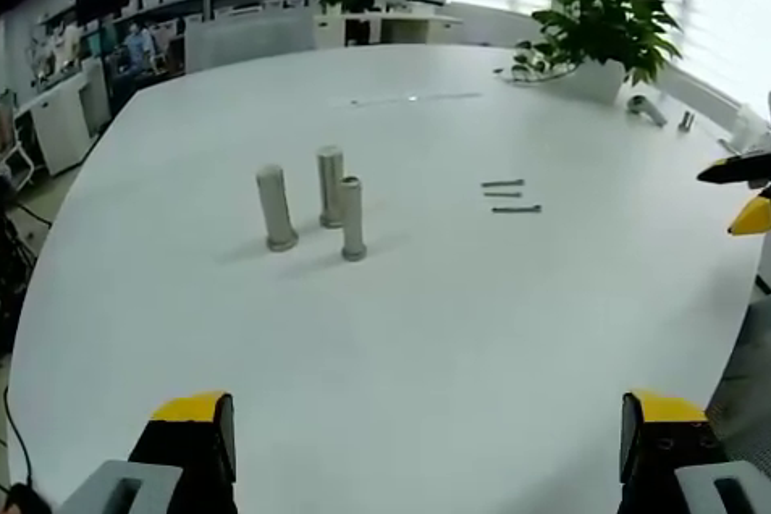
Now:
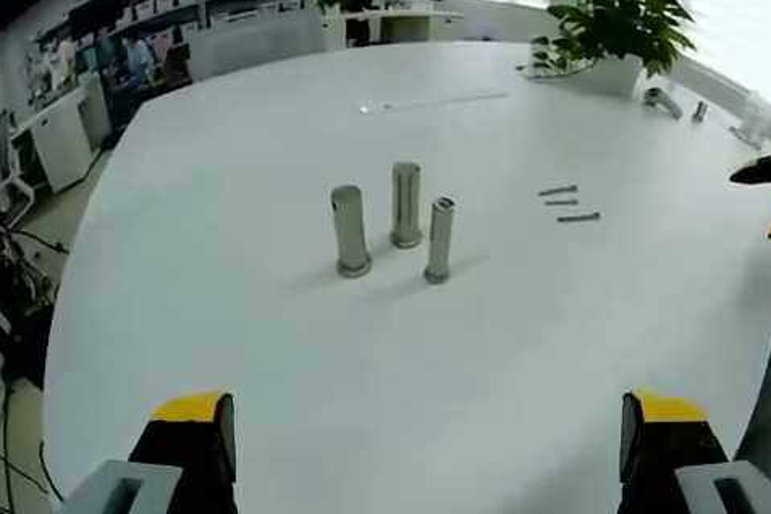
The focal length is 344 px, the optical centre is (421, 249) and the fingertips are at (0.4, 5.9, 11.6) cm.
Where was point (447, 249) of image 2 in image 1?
[359, 227]
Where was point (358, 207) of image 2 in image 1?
[280, 186]
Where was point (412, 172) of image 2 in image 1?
[335, 155]
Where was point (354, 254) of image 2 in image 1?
[280, 230]
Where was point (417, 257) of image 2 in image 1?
[339, 236]
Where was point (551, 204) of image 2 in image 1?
[492, 195]
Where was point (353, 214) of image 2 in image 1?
[276, 192]
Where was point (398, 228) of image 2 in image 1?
[326, 210]
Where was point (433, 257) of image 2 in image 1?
[348, 235]
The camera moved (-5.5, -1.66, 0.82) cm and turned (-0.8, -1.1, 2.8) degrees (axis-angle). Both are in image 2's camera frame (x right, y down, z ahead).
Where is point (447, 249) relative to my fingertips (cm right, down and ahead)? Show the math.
Same point in image 1: (359, 227)
Lens distortion: small
Without the rotation = (359, 227) rotated by (0.8, 1.1, -2.8) degrees = (365, 225)
Parallax in x = 365 - 447 = -82 px
Pixels from centre = 365 - 421 = -56 px
Depth = (focal length · move right - pixels from centre · move ahead) / parallax = (344 · (-5.5) - (-56) · 0.82) / (-82) = (-1892 - (-45.92)) / (-82) = -1846.08 / (-82) = 22.5 cm
Right of the camera = (x - centre x) · depth / focal length = (447 - 421) · 22.5 / 344 = 1.7 cm
Down from the camera = (y - centre y) · depth / focal length = (249 - 249) · 22.5 / 344 = 0.0 cm
Offset = (right, down, depth) - fingertips = (1.7, 0.0, 22.5) - (0.4, 5.9, 11.6) = (1.3, -5.9, 10.9) cm
Between the fingers? no
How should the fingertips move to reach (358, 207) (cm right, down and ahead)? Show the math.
Same point in image 1: (280, 186)
Lens distortion: too large to triangulate
Depth by eye ≈ 21.3 cm
Right of the camera = (x - centre x) · depth / focal length = (358 - 421) · 21.3 / 344 = -3.9 cm
Down from the camera = (y - centre y) · depth / focal length = (207 - 249) · 21.3 / 344 = -2.6 cm
Offset = (right, down, depth) - fingertips = (-3.9, -2.6, 21.3) - (0.4, 5.9, 11.6) = (-4.3, -8.5, 9.7) cm
Between the fingers? no
